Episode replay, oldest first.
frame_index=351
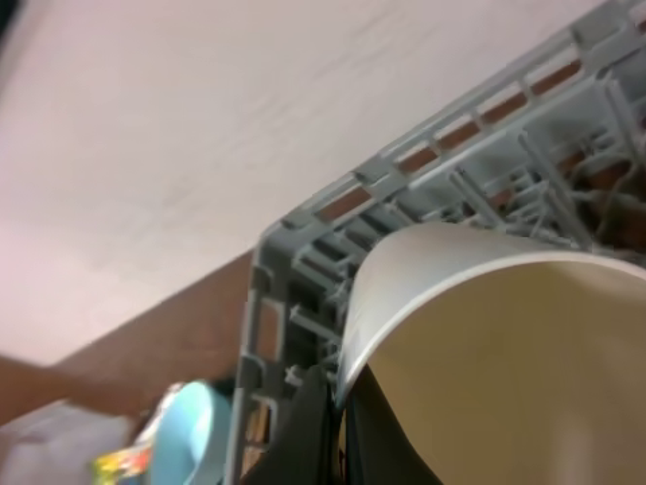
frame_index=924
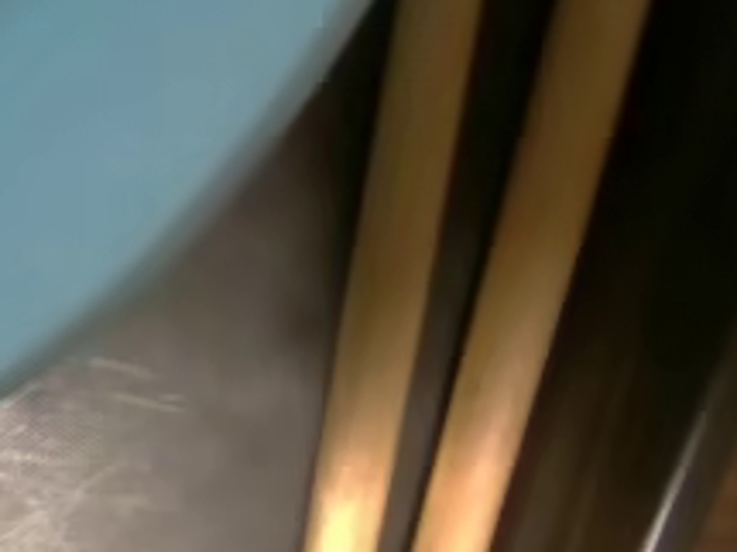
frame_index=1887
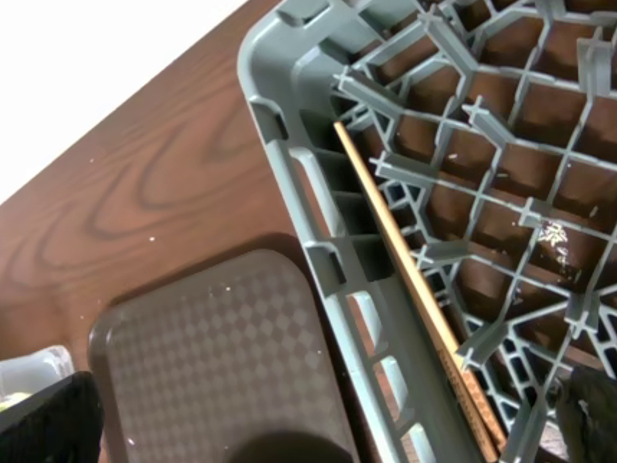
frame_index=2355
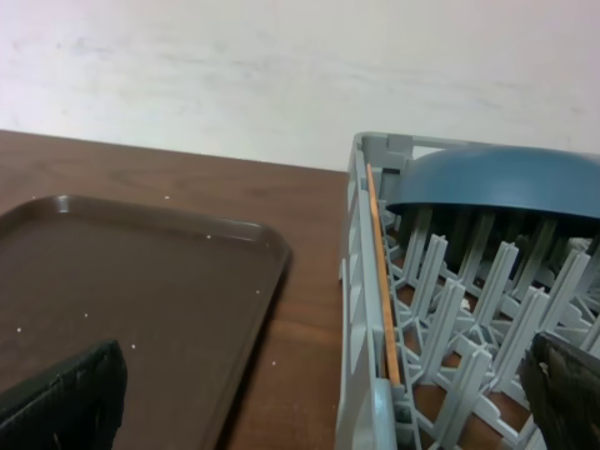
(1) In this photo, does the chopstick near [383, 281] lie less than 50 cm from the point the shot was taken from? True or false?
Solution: true
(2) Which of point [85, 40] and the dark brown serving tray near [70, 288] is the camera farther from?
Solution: point [85, 40]
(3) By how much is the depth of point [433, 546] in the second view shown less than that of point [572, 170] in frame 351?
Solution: 19.9 cm
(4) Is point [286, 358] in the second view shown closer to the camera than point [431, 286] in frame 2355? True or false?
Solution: true
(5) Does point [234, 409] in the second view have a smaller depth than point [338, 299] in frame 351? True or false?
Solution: true
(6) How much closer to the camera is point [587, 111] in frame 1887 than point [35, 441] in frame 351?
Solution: 56.5 cm
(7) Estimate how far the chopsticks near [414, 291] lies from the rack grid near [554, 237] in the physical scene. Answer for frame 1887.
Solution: 9.0 cm
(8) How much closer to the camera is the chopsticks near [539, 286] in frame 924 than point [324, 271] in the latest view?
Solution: 28.9 cm
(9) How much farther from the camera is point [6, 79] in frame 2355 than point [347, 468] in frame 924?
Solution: 51.5 cm
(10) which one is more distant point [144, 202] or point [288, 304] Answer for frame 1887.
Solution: point [144, 202]
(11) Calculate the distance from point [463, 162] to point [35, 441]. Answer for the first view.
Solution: 91.6 cm
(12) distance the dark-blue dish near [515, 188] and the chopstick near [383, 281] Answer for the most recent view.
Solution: 10.7 cm
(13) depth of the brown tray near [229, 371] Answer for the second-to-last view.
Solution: 41.9 cm
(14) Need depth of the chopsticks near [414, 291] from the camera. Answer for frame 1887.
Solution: 29.8 cm
